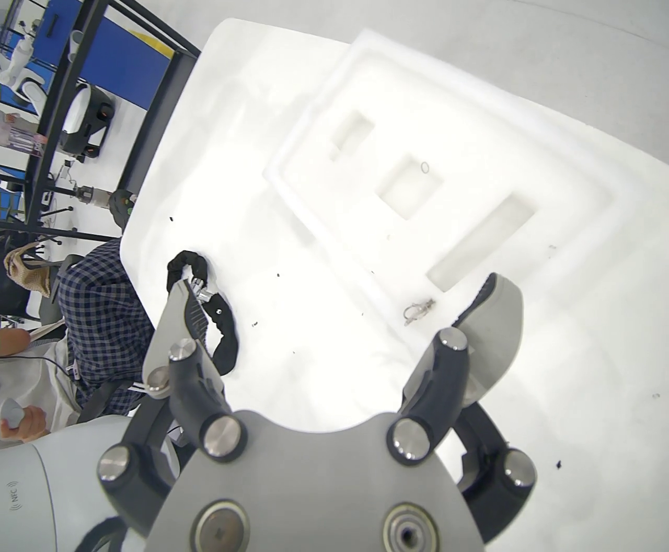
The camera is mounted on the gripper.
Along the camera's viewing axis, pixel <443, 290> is 21.8 cm out.
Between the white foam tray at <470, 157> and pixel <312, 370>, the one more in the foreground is the white foam tray at <470, 157>.
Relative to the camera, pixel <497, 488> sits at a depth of 5.9 cm.
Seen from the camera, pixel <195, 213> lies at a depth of 46.1 cm.
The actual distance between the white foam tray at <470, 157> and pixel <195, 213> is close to 44.8 cm.
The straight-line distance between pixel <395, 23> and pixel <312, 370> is 132.8 cm.
